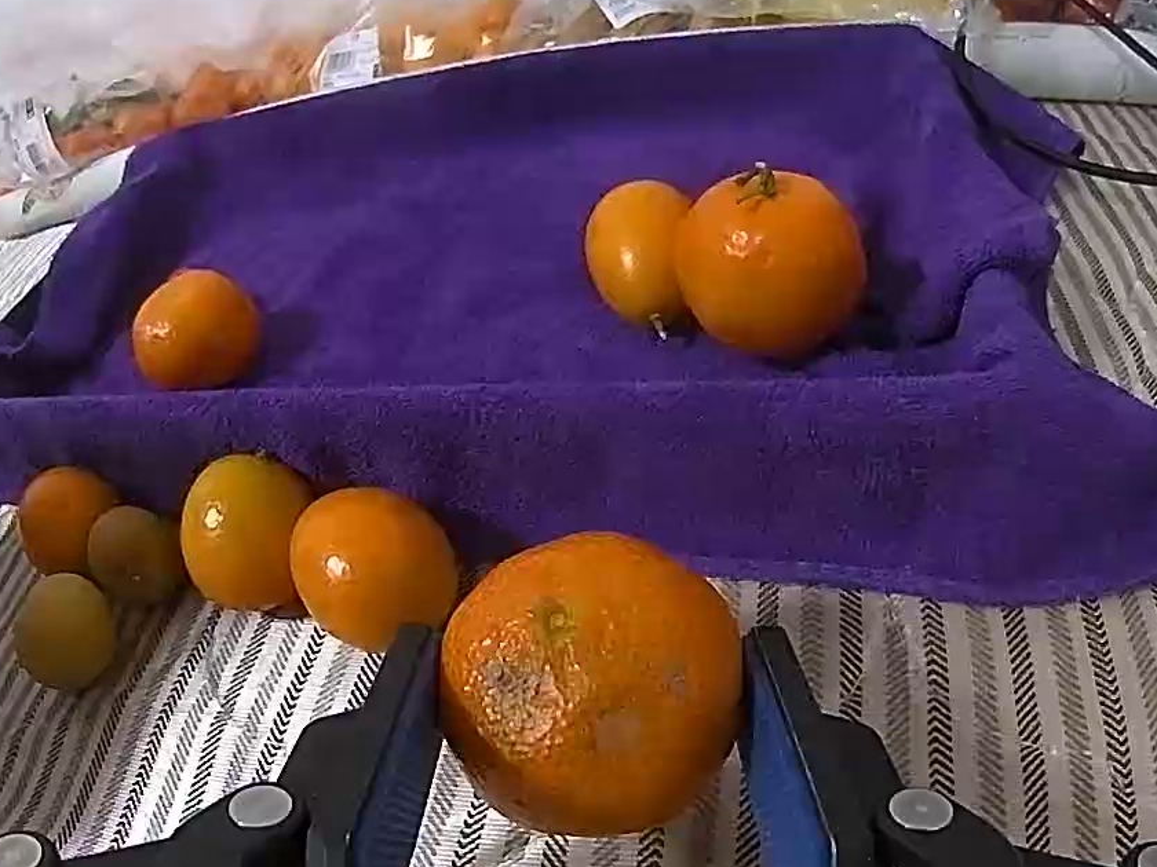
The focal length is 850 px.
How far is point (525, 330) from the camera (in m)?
0.230
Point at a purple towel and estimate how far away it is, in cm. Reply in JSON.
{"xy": [402, 230], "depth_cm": 29.5}
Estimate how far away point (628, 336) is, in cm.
21.7
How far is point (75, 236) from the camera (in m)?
0.303
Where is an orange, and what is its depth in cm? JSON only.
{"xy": [592, 659], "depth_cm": 10.0}
